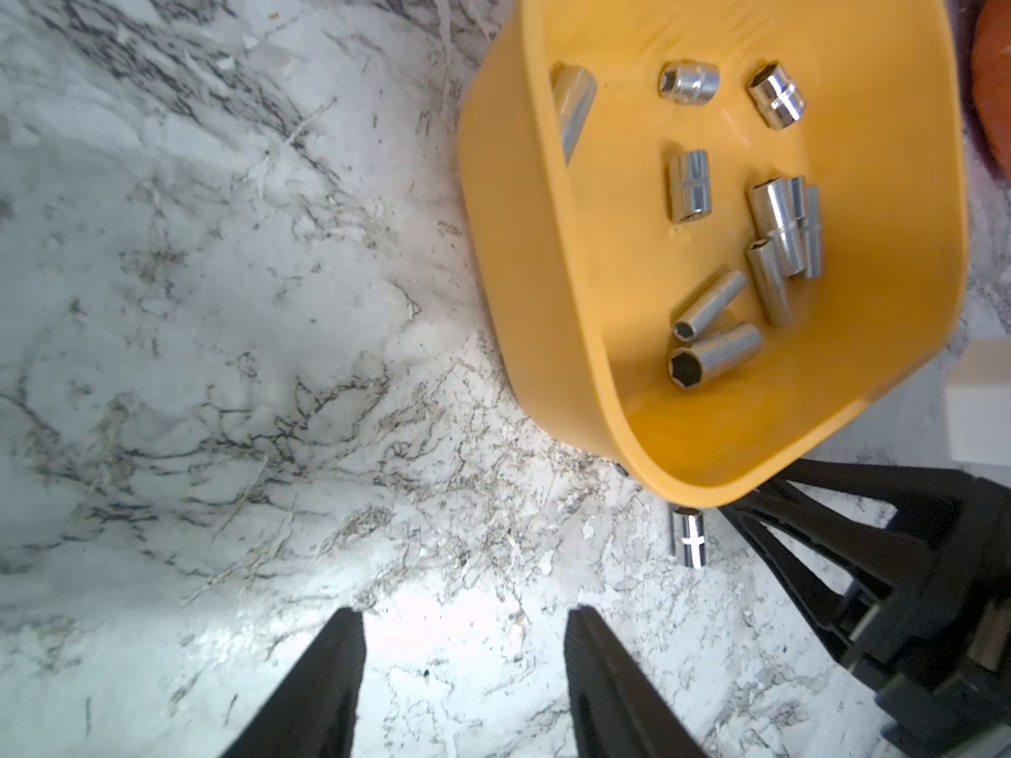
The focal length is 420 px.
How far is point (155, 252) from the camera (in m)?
0.115
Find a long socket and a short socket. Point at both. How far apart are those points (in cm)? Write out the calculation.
Long socket: at (695, 319), depth ≈ 19.5 cm
Short socket: at (687, 77), depth ≈ 18.8 cm
Offset across the image ≈ 10.1 cm
Depth offset = 19.5 − 18.8 = 0.7 cm
Total distance = √(offset across the image² + depth offset²) = √(10.1² + 0.7²) = 10.1 cm
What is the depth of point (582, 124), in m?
0.162
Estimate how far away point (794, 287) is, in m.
0.242
